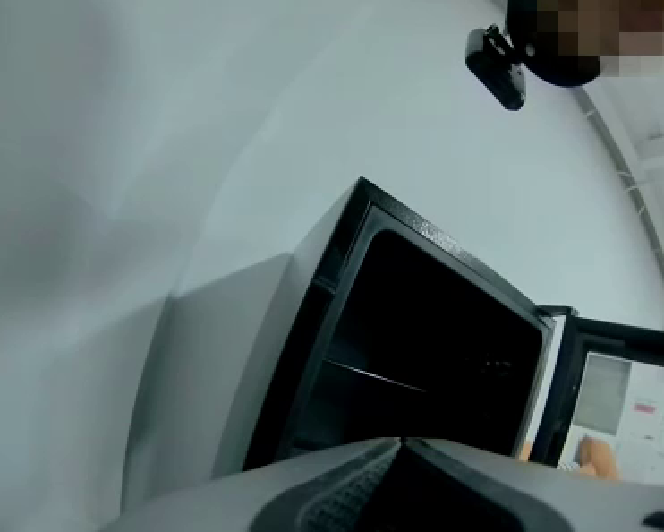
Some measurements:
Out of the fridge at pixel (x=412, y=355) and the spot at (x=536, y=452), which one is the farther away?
the fridge at pixel (x=412, y=355)
